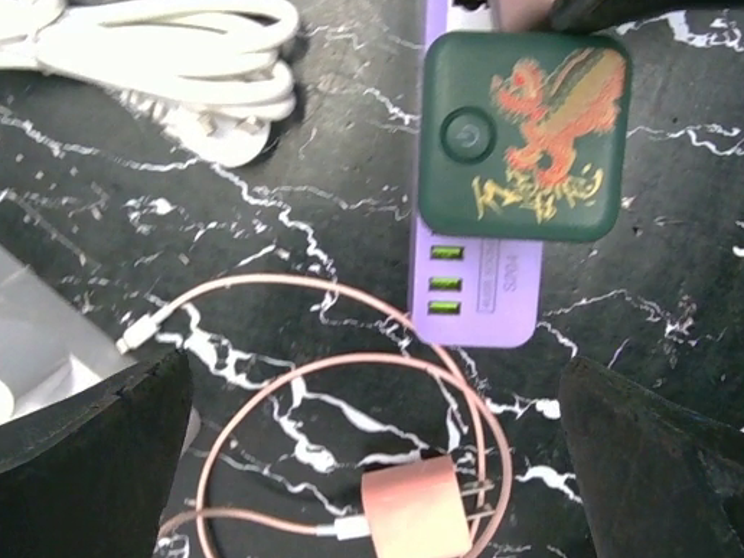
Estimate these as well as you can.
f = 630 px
Q: To be centred horizontally in the shot, must the dark green cube adapter move to the right or to the left?
A: left
Q: Is the dark green cube adapter more than 100 millimeters wide? Reply YES or NO.
A: NO
Q: Relative to the dark green cube adapter, is the purple power strip up or down in the image?
A: down
